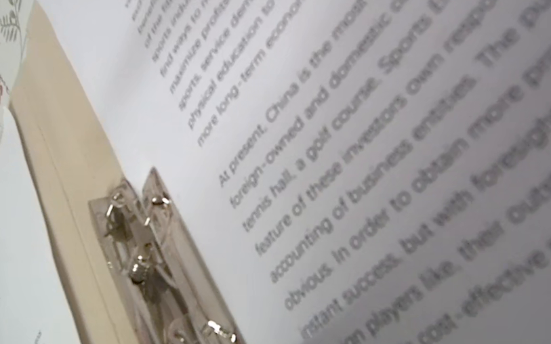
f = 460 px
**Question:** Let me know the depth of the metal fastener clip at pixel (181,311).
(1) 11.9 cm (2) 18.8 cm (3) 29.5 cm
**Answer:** 1

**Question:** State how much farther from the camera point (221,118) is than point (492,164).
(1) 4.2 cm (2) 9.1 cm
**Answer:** 1

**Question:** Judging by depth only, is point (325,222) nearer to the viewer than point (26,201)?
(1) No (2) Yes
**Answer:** 2

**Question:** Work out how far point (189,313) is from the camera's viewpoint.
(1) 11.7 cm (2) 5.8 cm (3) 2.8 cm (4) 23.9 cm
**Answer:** 1

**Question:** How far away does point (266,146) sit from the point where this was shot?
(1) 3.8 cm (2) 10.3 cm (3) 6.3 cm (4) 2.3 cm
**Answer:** 2

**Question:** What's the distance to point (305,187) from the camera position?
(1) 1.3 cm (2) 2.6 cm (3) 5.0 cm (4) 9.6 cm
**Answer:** 4

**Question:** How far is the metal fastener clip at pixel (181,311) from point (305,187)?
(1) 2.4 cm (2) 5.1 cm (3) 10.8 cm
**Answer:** 2

